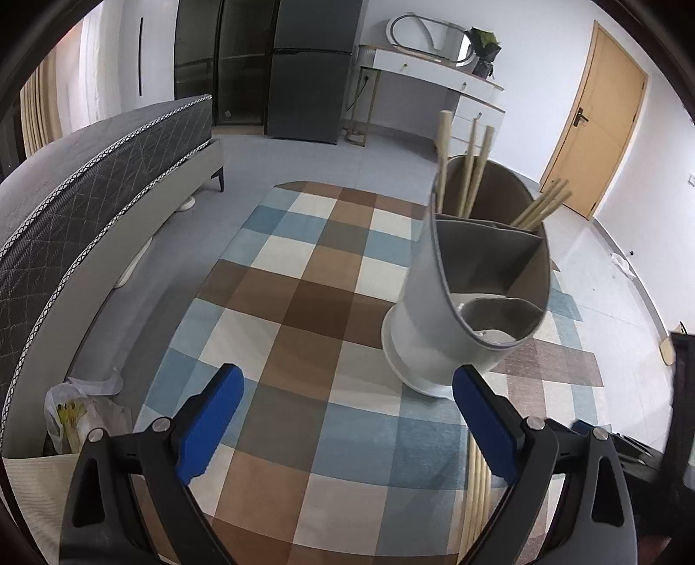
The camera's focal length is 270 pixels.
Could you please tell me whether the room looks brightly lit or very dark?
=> The room looks brightly lit.
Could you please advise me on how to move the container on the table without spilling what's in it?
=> Please grip it firmly by its sides and keep it upright so that the sticks inside don't fall out.
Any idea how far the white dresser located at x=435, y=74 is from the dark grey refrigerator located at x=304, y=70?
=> ~782 mm
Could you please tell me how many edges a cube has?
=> A cube has 12 edges.
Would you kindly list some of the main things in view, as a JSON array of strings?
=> ["checked tablecloth", "utensil holder", "chopsticks", "bed", "refrigerator", "dressing table", "mirror", "door", "plastic bag"]
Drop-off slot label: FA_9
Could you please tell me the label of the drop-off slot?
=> The drop-off slot is labelled FA_9.
